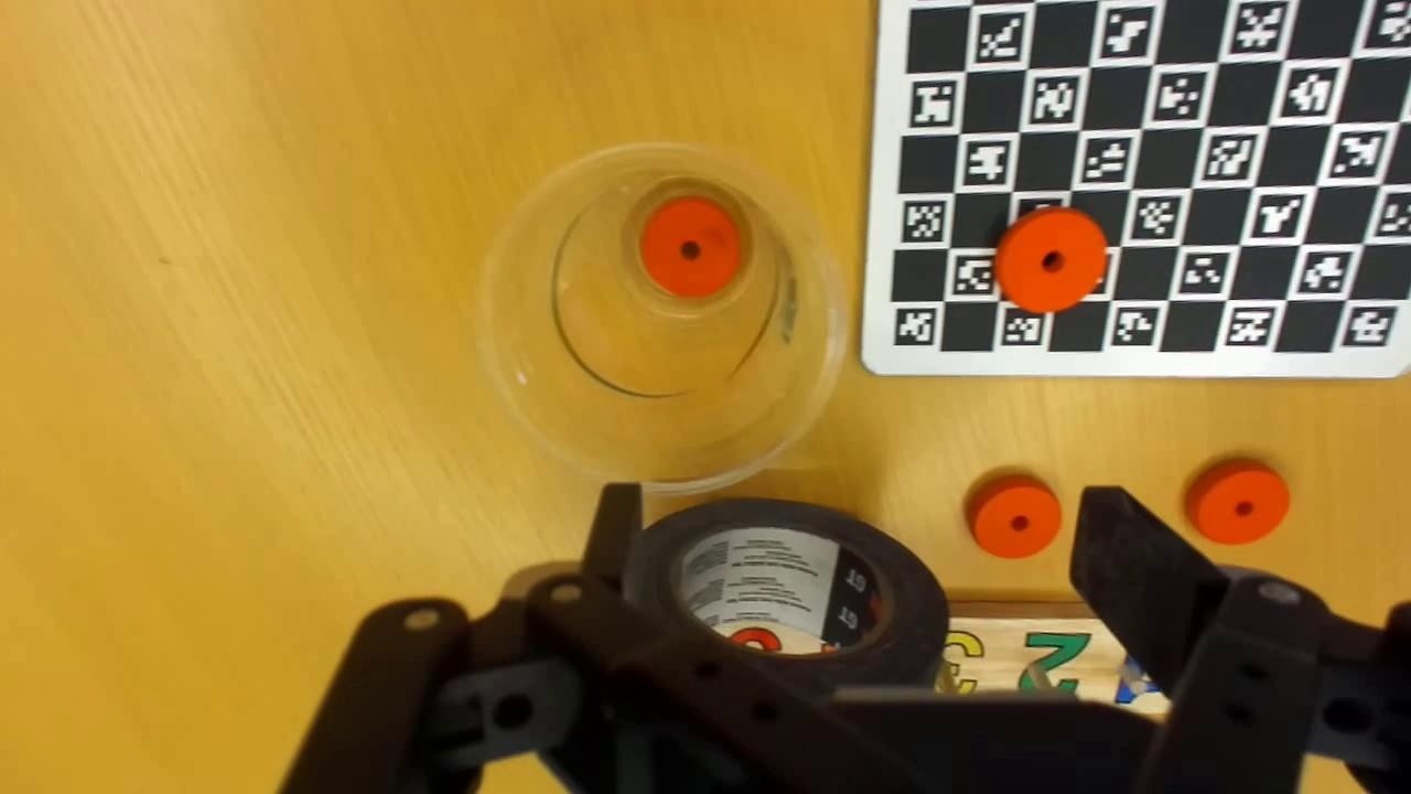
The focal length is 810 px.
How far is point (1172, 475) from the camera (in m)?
0.341
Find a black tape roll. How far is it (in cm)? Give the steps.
Pixel: (728, 555)
Edges: (656, 523), (941, 658)
Size in the image = sqrt((941 - 656)**2 + (658 - 523)**2) = 315 px
True size ~ 12.0 cm
Depth = focal length * true size / size in the image = 810 * 12.0 / 315 = 30.9 cm
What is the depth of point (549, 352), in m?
0.268
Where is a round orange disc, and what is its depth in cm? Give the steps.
Pixel: (1237, 497)
Edges: (1204, 535), (1270, 468)
Size in the image = sqrt((1270 - 1204)**2 + (535 - 468)**2) = 94 px
True size ~ 3.7 cm
Depth = focal length * true size / size in the image = 810 * 3.7 / 94 = 31.9 cm
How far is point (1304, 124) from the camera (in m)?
0.270
